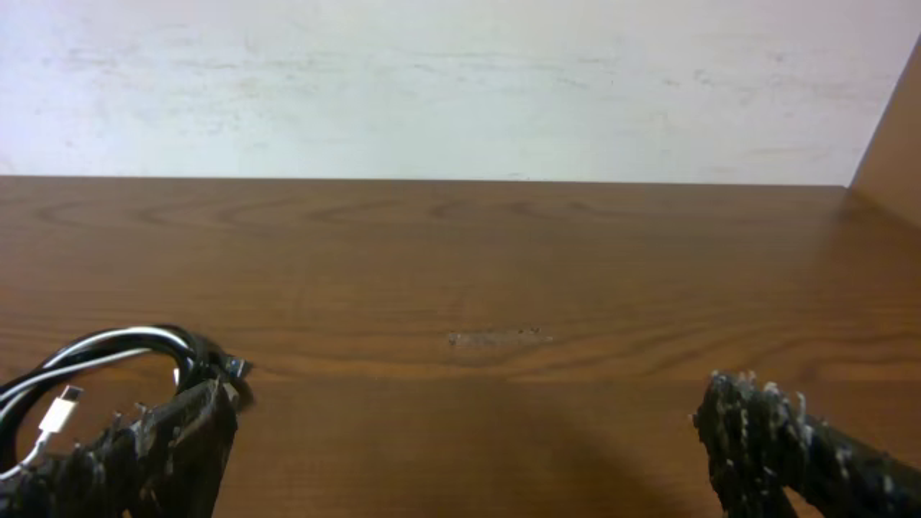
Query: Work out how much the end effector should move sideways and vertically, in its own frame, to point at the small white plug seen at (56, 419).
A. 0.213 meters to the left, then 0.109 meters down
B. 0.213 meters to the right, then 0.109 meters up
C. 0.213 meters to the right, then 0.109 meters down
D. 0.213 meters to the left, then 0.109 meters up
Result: A
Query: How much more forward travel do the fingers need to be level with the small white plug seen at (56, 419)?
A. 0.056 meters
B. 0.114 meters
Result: B
